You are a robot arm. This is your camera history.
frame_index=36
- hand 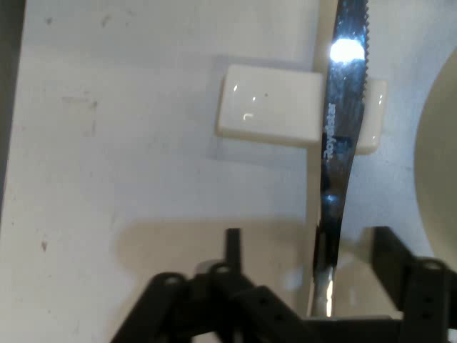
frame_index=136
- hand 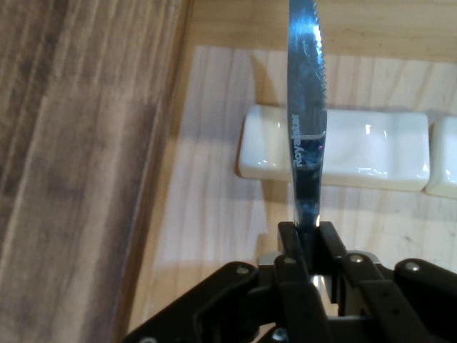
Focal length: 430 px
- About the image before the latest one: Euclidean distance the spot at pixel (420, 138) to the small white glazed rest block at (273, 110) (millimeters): 70
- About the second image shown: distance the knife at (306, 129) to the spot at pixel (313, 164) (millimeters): 14
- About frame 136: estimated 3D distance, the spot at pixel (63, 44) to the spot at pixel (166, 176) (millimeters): 114
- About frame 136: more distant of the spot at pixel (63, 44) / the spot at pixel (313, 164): spot at pixel (63, 44)
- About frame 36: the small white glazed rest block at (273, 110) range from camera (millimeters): 196
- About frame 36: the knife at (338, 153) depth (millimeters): 194
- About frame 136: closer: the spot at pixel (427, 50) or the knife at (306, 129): knife at (306, 129)
